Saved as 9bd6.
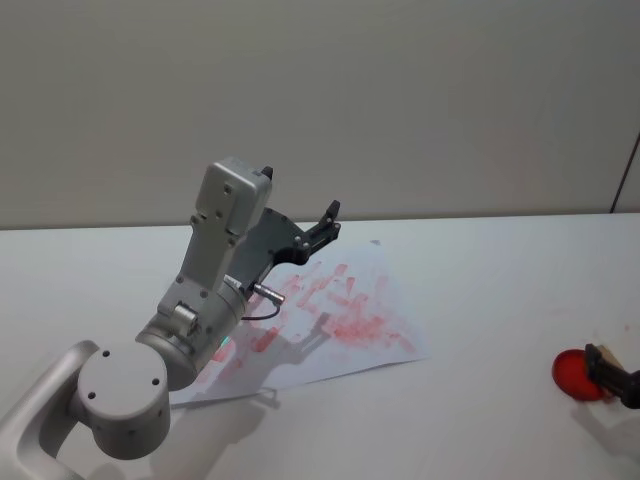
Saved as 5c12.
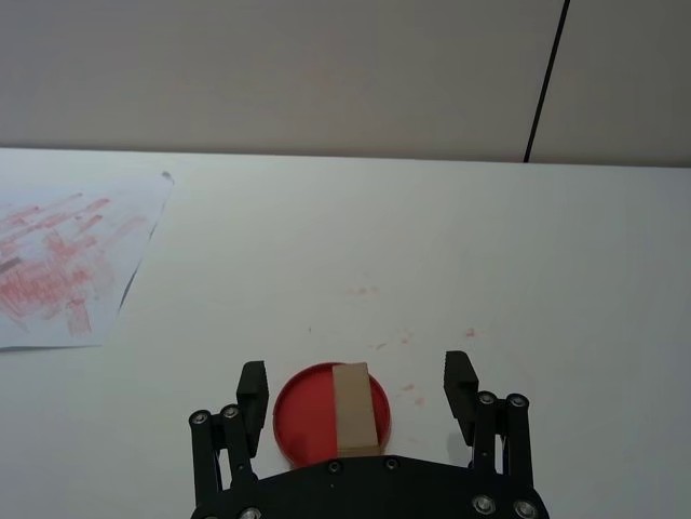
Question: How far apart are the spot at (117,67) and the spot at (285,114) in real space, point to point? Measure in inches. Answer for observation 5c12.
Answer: 6.7 inches or so.

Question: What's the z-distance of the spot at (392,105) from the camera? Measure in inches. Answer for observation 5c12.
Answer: Somewhere near 16.0 inches.

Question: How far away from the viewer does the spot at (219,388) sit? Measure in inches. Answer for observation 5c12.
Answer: Its depth is about 10.1 inches.

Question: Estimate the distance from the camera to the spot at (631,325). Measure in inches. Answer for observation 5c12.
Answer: The depth is 11.0 inches.

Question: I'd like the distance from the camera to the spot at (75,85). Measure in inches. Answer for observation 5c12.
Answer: Maybe 17.0 inches.

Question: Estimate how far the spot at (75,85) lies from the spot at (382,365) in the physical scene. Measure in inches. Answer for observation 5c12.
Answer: I get 16.6 inches.

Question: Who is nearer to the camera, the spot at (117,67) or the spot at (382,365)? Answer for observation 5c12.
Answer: The spot at (382,365), by the look of it.

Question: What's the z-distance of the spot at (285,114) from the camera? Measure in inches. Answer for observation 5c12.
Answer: Close to 16.9 inches.

